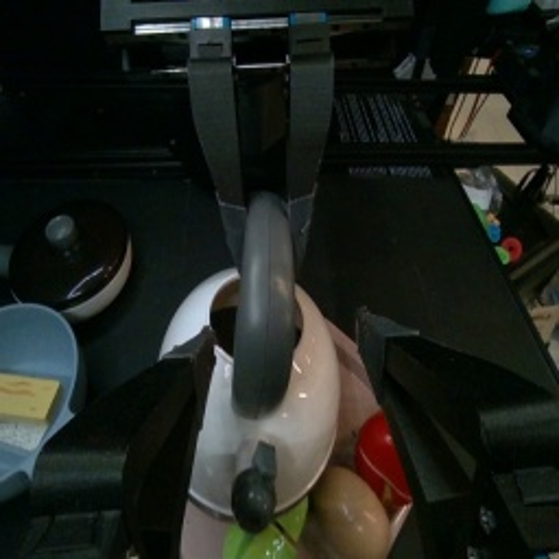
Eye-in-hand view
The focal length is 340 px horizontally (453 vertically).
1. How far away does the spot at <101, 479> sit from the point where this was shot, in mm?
69 mm
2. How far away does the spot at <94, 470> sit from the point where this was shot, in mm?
69 mm
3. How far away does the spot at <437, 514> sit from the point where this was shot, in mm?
100 mm
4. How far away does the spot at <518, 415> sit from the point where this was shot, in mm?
73 mm
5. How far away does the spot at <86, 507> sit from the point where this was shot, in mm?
68 mm
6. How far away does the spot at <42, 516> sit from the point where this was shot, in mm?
68 mm
